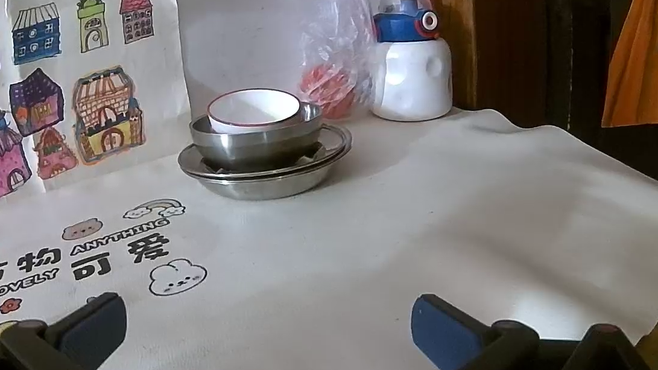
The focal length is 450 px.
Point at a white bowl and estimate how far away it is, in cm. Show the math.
Location: (241, 111)
Opposite edges: (208, 116), (300, 103)
Apparent span = √((300 − 208)² + (116 − 103)²) = 93 px
True span ≈ 8.7 cm
Distance from the camera = focal length × true span ÷ apparent span = 450 × 8.7 ÷ 93 = 42.1 cm
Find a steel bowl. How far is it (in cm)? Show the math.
Location: (278, 147)
Opposite edges: (197, 148), (319, 132)
Apparent span = √((319 − 197)² + (148 − 132)²) = 123 px
True span ≈ 11.1 cm
Distance from the camera = focal length × true span ÷ apparent span = 450 × 11.1 ÷ 123 = 40.6 cm
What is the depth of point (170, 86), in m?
0.517
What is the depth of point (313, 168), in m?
0.366
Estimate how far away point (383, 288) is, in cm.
26.0
